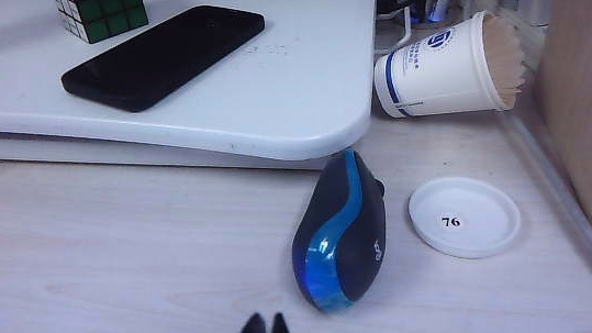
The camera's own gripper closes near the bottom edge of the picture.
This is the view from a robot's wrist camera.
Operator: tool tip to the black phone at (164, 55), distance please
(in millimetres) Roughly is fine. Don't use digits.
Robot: Three hundred thirty millimetres.
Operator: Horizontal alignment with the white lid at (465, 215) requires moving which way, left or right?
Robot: Right.
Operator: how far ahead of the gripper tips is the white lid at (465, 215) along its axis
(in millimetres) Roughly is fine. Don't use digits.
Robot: One hundred eighty-seven millimetres.
